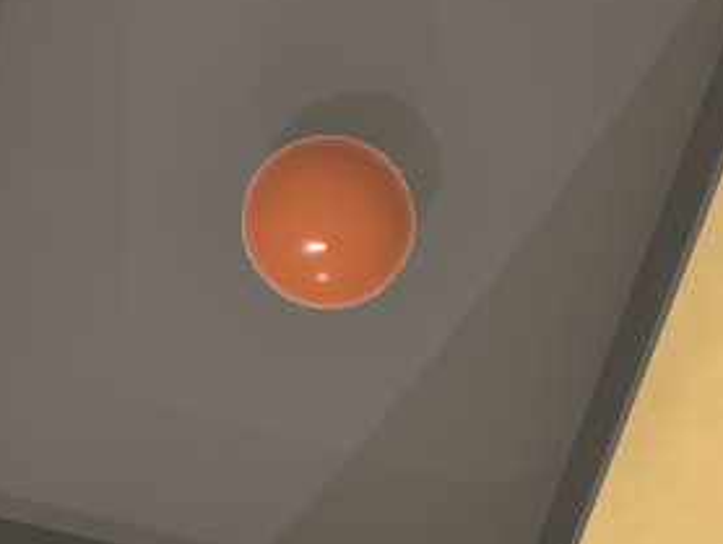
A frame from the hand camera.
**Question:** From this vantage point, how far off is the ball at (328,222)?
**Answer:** 309 millimeters

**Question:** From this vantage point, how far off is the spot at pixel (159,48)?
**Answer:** 335 millimeters

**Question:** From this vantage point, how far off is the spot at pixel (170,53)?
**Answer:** 336 millimeters

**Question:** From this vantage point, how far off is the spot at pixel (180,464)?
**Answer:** 368 millimeters

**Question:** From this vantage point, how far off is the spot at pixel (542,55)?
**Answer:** 339 millimeters

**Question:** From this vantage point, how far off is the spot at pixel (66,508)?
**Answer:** 371 millimeters

